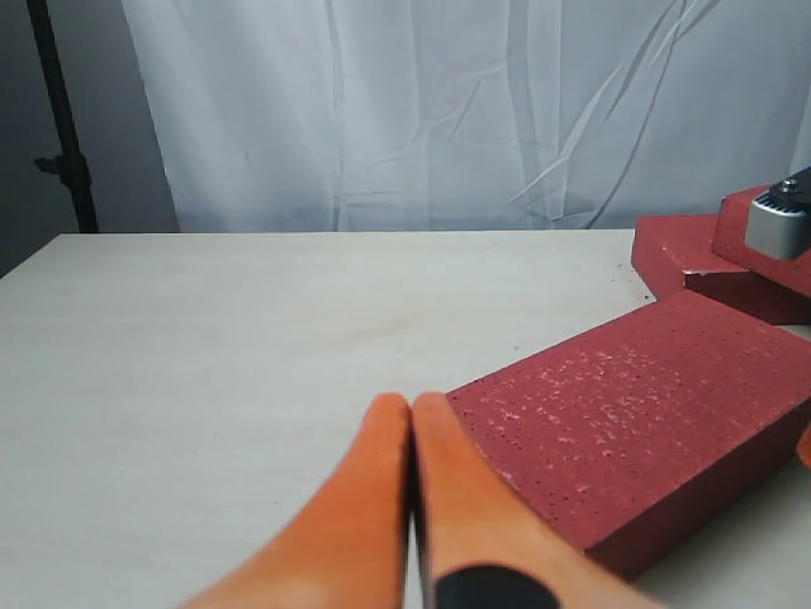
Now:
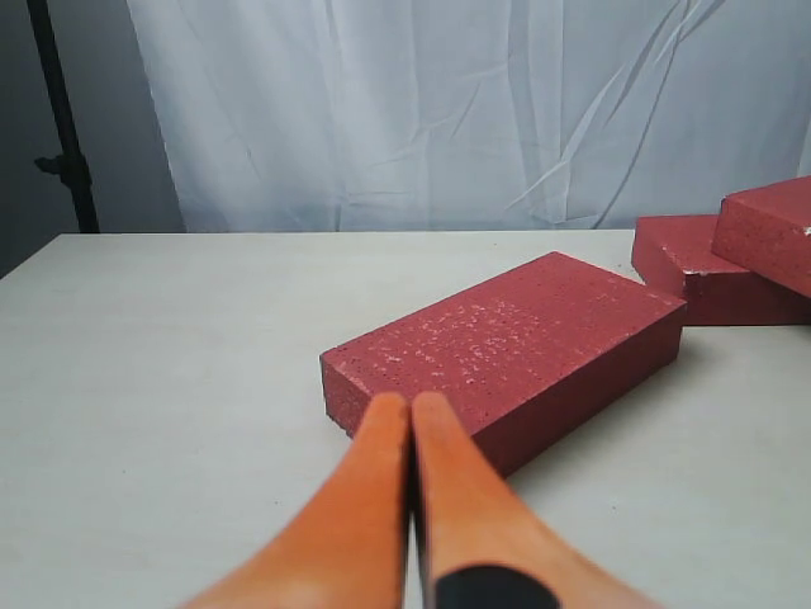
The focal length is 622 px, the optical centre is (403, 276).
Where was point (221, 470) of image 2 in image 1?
[220, 472]
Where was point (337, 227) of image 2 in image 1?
[336, 227]
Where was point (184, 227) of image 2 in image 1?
[179, 228]
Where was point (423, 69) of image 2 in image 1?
[422, 68]
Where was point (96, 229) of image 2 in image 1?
[96, 229]
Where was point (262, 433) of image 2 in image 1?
[262, 435]
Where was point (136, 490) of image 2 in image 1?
[136, 493]
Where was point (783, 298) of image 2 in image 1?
[783, 297]
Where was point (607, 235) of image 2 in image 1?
[607, 235]
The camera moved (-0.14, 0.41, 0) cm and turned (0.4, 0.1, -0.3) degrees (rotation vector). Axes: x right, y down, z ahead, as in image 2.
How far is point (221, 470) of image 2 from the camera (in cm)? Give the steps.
In image 1: (220, 472)
Lens distortion: small
Corrected for the turn = (220, 472) rotated by (-0.4, -0.1, 0.3) degrees = (217, 476)
Disparity in y = 476 - 470 = 6 px, too small to triangulate
Estimated depth ≈ 38.3 cm
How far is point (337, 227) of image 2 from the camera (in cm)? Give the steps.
In image 1: (336, 227)
Lens distortion: small
Corrected for the turn = (336, 227) rotated by (-0.4, -0.1, 0.3) degrees = (335, 231)
Disparity in y = 231 - 227 = 4 px, too small to triangulate
Estimated depth ≈ 75.2 cm
